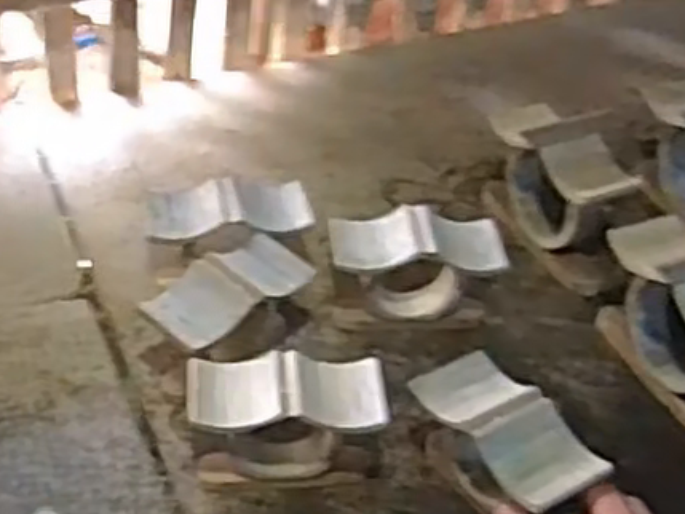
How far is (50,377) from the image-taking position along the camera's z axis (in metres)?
0.70

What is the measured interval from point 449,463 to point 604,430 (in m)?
0.11

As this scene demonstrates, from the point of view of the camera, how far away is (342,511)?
63.6 centimetres

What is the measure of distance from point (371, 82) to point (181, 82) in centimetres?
17.5

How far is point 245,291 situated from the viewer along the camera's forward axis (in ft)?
2.19

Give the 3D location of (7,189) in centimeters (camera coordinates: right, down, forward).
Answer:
(-27.2, -5.6, 85.2)

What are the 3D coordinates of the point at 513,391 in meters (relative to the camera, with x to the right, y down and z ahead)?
(0.095, 0.076, 0.614)

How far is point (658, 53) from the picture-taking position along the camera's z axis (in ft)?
3.49

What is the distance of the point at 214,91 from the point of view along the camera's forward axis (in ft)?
3.25

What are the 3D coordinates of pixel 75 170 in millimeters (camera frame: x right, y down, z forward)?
(-221, -72, 879)

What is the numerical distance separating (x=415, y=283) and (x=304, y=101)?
28.5 centimetres

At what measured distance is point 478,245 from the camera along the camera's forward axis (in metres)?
0.73

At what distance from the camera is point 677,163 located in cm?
88.9

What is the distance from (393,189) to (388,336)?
0.19 meters

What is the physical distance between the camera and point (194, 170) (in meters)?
0.90

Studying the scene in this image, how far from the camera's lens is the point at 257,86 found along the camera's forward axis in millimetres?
998

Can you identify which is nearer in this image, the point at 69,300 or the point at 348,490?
the point at 348,490

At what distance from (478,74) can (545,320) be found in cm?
33.7

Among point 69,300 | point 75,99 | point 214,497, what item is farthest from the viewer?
point 75,99

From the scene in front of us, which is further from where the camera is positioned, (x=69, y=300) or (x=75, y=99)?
(x=75, y=99)

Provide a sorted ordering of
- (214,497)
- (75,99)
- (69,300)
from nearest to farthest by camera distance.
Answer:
(214,497)
(69,300)
(75,99)

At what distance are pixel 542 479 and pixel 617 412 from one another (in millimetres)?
152
